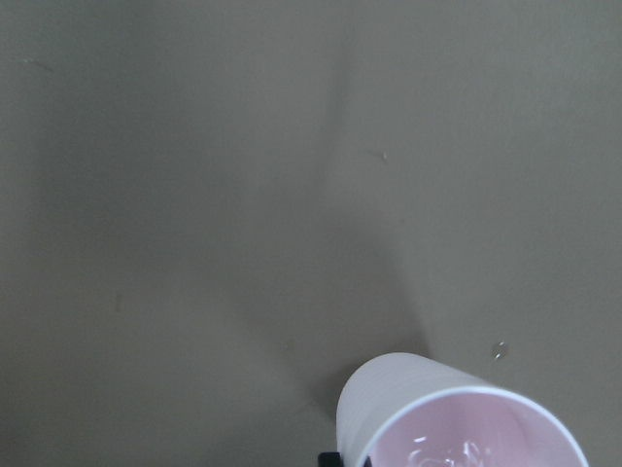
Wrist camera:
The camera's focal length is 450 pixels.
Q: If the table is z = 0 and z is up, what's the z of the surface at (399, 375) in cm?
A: 2.3 cm
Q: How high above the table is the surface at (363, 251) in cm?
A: 0.0 cm
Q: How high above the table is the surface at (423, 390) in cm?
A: 3.8 cm
